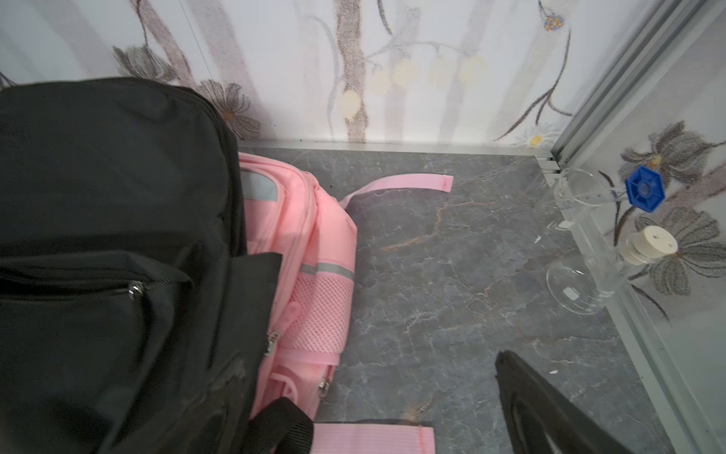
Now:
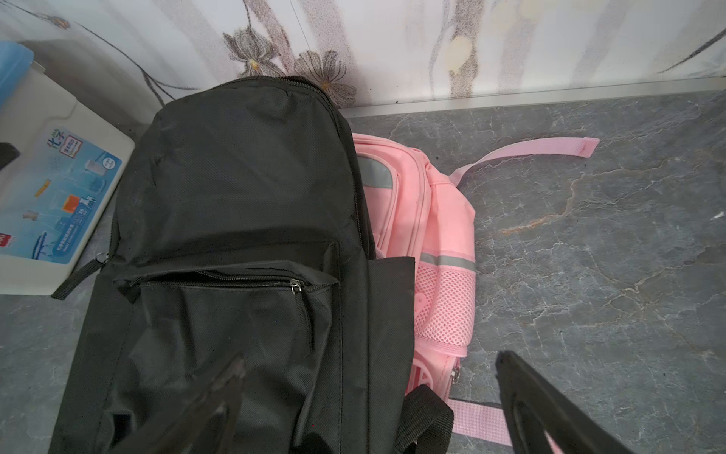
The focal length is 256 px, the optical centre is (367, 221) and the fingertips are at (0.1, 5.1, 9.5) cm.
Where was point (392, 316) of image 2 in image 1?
[247, 310]
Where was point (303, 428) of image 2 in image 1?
out of view
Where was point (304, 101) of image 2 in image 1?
[187, 109]
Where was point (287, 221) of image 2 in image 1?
[145, 221]
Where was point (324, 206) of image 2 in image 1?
[192, 207]
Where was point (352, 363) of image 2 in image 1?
[190, 371]
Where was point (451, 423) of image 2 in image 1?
[309, 435]
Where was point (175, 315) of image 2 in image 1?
out of view
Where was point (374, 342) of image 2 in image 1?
[221, 342]
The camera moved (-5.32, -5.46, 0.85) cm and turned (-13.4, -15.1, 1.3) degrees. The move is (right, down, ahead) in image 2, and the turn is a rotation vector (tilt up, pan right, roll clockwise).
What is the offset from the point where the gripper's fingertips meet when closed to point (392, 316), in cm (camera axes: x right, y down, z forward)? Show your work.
Match in image 1: (247, 310)
Lens distortion: small
With the camera's turn undone = (247, 310) rotated by (13.4, 15.1, -1.3) degrees = (327, 244)
Disparity in y = 244 - 316 = -72 px
Pixels from centre = 244 - 221 = 23 px
Depth = (focal length * move down - pixels from centre * move ahead) / disparity = (256 * (-5.46) - 23 * 0.85) / (-72) = (-1397.76 - 19.55) / (-72) = -1417.31 / (-72) = 19.7 cm
Right of the camera: about 1.9 cm
Down from the camera: about 6.8 cm
Offset = (right, down, depth) - fingertips = (1.9, 6.8, 19.7) - (0.1, 5.1, 9.5) = (1.8, 1.7, 10.2) cm
Is that point where the fingertips would close? no
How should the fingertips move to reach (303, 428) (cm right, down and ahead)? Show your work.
Match in image 1: out of view, so can't triangulate
Depth: about 19.9 cm
Right of the camera: about -5.1 cm
Down from the camera: about 15.0 cm
Offset = (right, down, depth) - fingertips = (-5.1, 15.0, 19.9) - (0.1, 5.1, 9.5) = (-5.2, 9.9, 10.4) cm
Is that point where the fingertips would close? no
